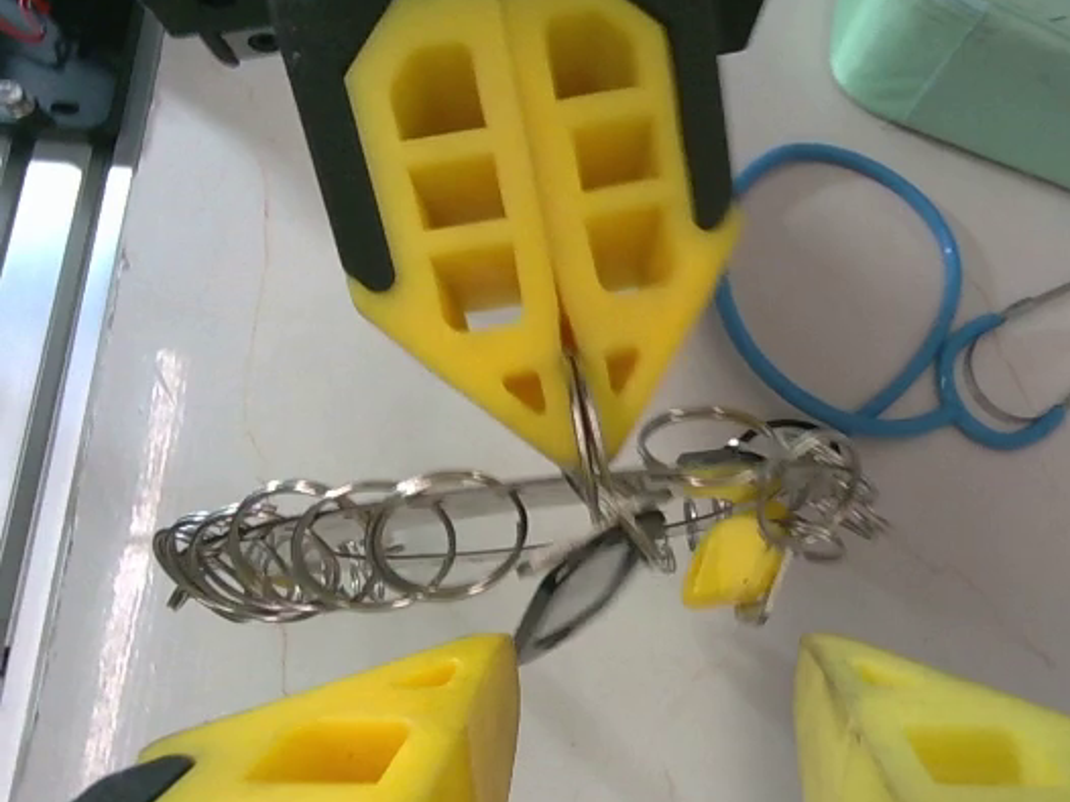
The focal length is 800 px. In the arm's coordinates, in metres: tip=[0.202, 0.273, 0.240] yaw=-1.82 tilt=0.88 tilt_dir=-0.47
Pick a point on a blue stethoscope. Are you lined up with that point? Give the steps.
Blue stethoscope: at (867, 316)
Spot straight below the gripper: (500, 700)
Gap right in the image: about 0.169 m
Gap up in the image: about 0.180 m
Image right, in the arm's axes = (cos(yaw), sin(yaw)) = (cos(-1.82), sin(-1.82)) = (-0.247, -0.969)
Image up, in the arm's axes = (-sin(yaw), cos(yaw)) = (0.969, -0.247)
Move = gap right * image right + gap up * image up = 0.169 * (-0.247, -0.969) + 0.180 * (0.969, -0.247) = (0.133, -0.208) m
New position = tip + move = (0.202, 0.273) + (0.133, -0.208) = (0.335, 0.065) m
Distance to move = sqrt(0.133^2 + (-0.208)^2) = 0.247 m
Lined up (within 0.02 m)? 0.247 >= 0.02, so no
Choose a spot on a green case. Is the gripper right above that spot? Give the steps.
Green case: at (1058, 23)
Spot straight below the gripper: (500, 700)
Gap right in the image: about 0.238 m
Gap up in the image: about 0.305 m
Image right, in the arm's axes = (cos(yaw), sin(yaw)) = (cos(-1.82), sin(-1.82)) = (-0.247, -0.969)
Image up, in the arm's axes = (-sin(yaw), cos(yaw)) = (0.969, -0.247)
Move = gap right * image right + gap up * image up = 0.238 * (-0.247, -0.969) + 0.305 * (0.969, -0.247) = (0.237, -0.306) m
New position = tip + move = (0.202, 0.273) + (0.237, -0.306) = (0.439, -0.033) m
Distance to move = sqrt(0.237^2 + (-0.306)^2) = 0.387 m
Lined up (within 0.02 m)? 0.387 >= 0.02, so no
